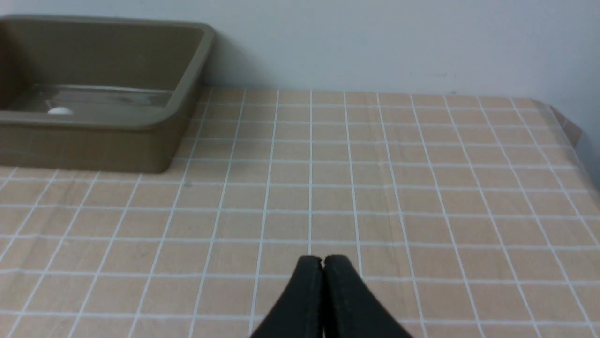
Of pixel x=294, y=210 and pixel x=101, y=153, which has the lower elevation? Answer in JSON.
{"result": "pixel x=294, y=210"}
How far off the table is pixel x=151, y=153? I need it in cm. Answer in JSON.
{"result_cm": 3.8}
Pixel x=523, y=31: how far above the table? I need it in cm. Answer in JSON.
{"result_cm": 9.9}
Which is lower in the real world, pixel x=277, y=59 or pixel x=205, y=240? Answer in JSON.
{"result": "pixel x=205, y=240"}
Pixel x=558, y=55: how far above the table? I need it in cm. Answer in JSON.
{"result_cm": 6.9}
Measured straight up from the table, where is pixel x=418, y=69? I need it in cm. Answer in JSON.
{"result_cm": 3.9}
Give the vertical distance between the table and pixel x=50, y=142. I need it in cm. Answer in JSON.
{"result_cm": 5.2}
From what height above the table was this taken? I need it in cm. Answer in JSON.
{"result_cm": 33.7}
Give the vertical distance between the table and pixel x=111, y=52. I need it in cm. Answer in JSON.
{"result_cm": 5.4}
